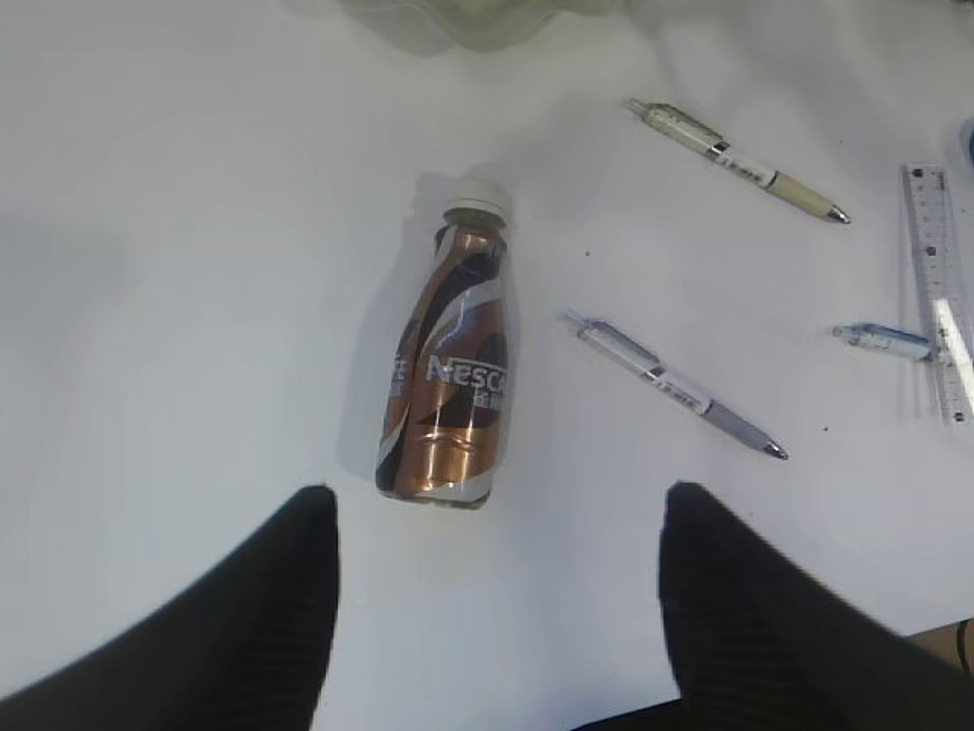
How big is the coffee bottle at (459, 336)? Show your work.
Physical size ~ 16.3 cm
Opposite edges: (432, 501), (485, 184)
Apparent size = sqrt((485 - 432)**2 + (501 - 184)**2) = 321 px
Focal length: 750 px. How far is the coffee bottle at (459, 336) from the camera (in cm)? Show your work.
Depth = focal length * physical size / apparent size = 750 * 16.3 / 321 = 38.1 cm
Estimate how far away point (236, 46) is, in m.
0.406
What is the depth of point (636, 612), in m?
0.409
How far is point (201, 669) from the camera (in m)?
0.070
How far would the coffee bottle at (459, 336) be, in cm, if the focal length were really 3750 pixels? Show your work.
Depth = focal length * physical size / apparent size = 3750 * 16.3 / 321 = 190.4 cm
